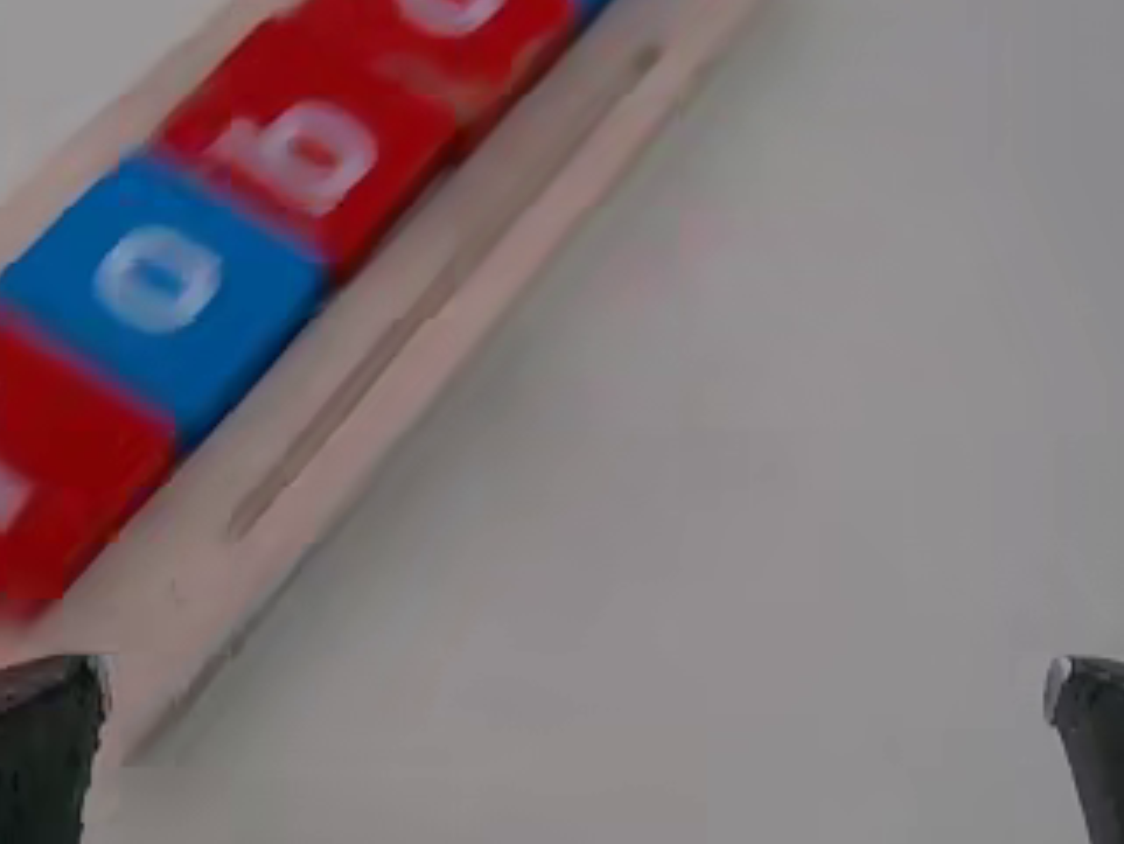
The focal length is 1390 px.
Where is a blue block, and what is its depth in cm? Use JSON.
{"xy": [155, 281], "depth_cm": 17.5}
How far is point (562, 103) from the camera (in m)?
0.210
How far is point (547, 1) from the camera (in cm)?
20.4
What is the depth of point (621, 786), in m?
0.165
